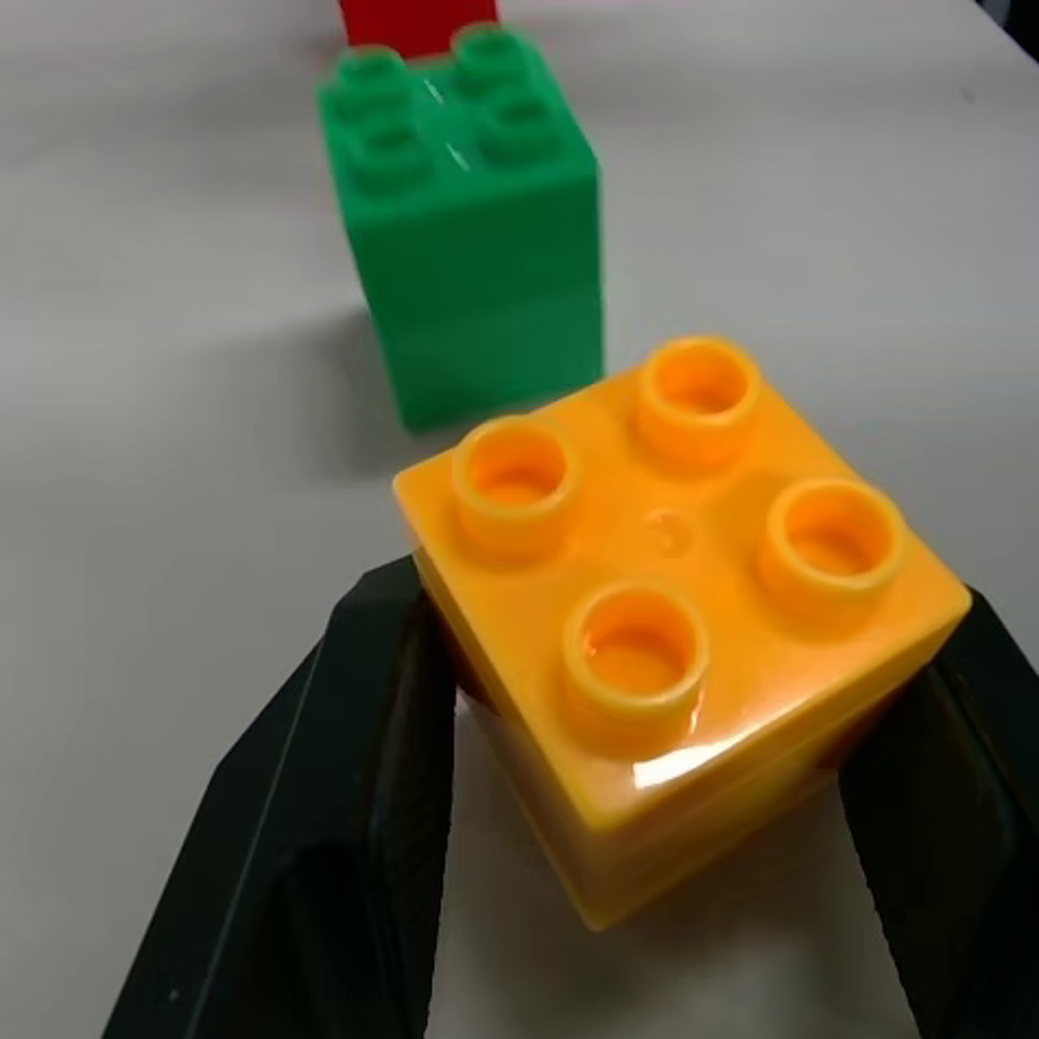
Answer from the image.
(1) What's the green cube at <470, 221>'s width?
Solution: 2.9cm
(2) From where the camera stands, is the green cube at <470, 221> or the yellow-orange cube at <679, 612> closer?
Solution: the yellow-orange cube
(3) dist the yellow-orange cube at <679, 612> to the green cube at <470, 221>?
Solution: 5.8cm
